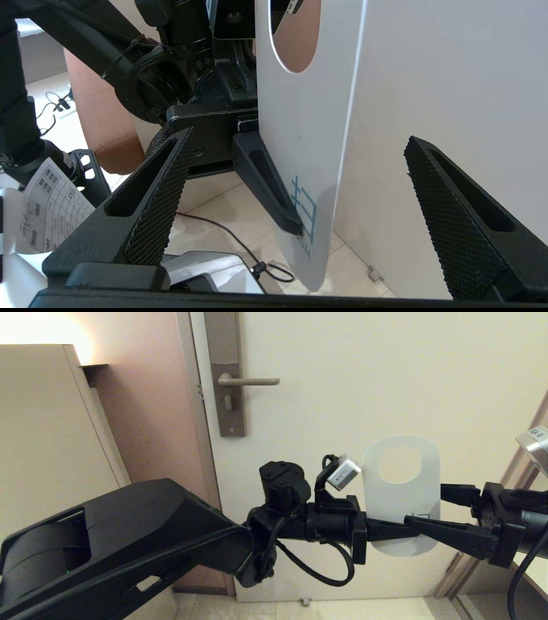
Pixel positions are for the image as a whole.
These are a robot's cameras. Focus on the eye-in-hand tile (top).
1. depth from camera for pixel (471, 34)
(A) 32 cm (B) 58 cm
(A)
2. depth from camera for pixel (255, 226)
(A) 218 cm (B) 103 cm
(B)
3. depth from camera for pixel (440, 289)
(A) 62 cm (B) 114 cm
(A)
